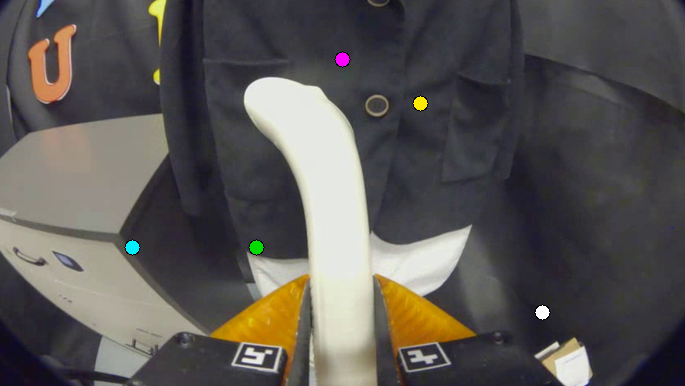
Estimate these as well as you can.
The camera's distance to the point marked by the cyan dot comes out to 19.0 centimeters.
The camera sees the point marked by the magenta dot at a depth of 20.5 centimeters.
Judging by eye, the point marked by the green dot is 30.6 centimeters from the camera.
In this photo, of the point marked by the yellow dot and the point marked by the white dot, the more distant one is the point marked by the white dot.
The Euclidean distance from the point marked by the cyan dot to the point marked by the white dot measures 80.0 centimeters.
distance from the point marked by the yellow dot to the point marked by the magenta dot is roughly 9.7 centimeters
